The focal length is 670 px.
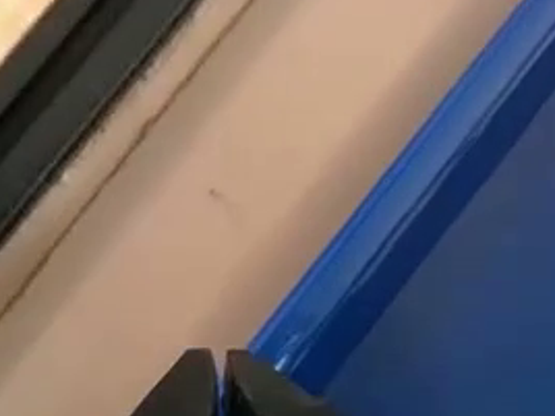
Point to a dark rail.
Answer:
(9,193)

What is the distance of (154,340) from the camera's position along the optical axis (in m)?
0.148

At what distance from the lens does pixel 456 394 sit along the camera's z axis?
0.528ft

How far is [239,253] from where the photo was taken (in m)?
0.156

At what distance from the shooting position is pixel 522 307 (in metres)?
0.169

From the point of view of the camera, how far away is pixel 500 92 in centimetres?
15.6

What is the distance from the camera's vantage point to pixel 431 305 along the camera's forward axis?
0.161m

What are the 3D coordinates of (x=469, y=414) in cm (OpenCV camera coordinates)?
(4.3, 4.8, 16.1)

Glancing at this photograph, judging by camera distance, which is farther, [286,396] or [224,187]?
[224,187]

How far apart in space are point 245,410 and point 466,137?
90mm

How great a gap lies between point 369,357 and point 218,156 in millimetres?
57

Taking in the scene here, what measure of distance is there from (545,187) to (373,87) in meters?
0.047

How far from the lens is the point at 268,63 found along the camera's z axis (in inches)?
6.50

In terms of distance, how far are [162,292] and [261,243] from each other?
0.026m

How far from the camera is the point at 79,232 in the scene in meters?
0.148

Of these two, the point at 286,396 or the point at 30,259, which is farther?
the point at 30,259

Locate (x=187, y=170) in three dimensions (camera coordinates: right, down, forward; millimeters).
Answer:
(-21, -9, 156)
